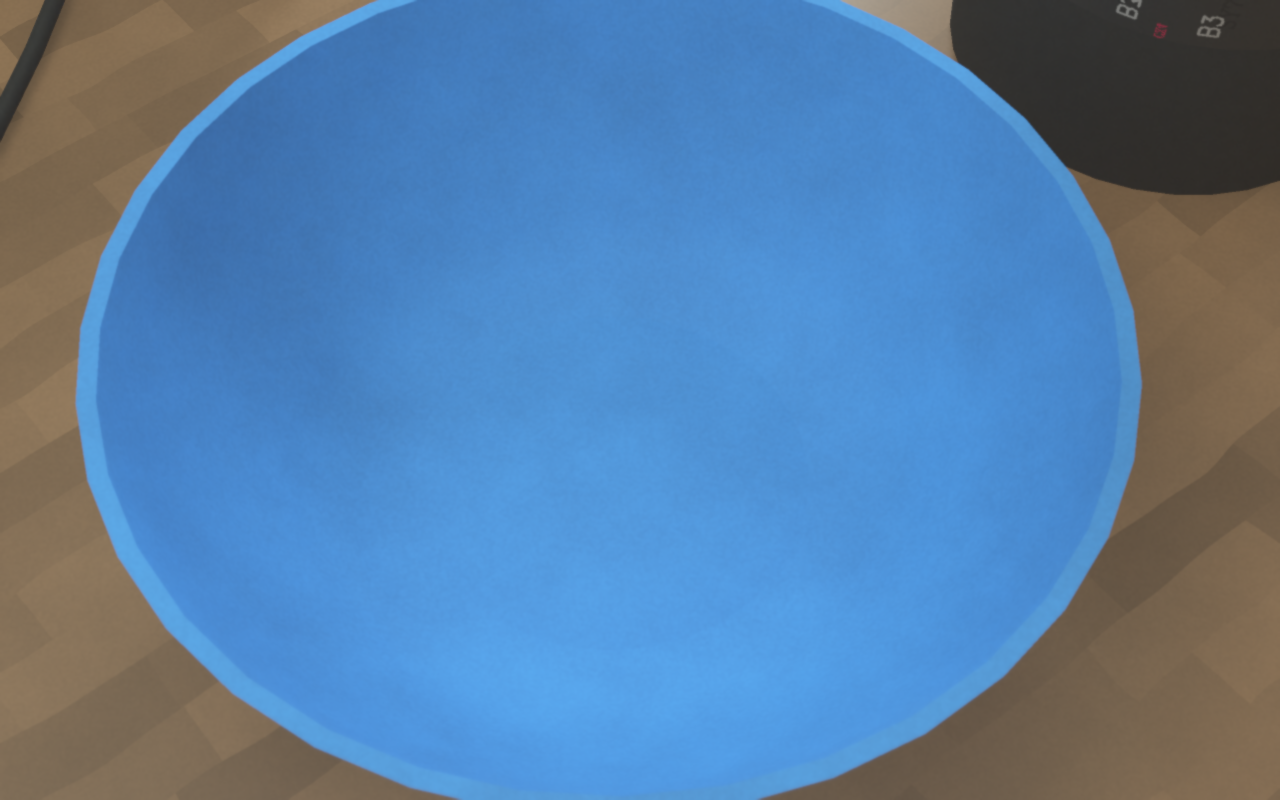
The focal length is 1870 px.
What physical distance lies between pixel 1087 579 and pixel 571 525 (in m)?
0.090

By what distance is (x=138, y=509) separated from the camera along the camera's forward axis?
0.278 meters

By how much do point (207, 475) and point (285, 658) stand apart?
0.038 meters

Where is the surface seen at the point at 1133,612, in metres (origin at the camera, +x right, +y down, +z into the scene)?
(0.084, 0.036, 0.320)

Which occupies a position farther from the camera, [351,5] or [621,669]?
[351,5]

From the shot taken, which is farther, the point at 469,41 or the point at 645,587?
the point at 469,41

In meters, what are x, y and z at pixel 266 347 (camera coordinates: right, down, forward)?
(-0.065, -0.009, 0.325)

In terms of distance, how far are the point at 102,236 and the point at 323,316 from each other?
0.195 ft

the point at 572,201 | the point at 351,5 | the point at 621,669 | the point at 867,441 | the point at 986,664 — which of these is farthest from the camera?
the point at 351,5

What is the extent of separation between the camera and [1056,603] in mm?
265

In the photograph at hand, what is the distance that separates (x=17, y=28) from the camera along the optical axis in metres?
0.397

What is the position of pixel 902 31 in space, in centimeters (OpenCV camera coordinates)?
(4.6, -6.5, 33.0)

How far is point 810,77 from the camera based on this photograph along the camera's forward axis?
0.340m

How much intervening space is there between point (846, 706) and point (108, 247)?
137 mm

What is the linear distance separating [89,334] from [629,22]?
115 mm

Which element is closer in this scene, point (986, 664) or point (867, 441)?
point (986, 664)

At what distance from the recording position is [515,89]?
0.347m

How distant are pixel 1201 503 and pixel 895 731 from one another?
106mm

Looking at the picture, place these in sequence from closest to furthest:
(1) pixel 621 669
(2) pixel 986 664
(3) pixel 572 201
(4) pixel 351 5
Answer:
(2) pixel 986 664
(1) pixel 621 669
(3) pixel 572 201
(4) pixel 351 5

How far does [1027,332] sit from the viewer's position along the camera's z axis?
0.314 m

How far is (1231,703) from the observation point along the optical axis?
1.018 ft

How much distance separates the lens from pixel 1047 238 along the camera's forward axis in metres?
0.312

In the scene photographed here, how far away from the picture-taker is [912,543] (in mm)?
313
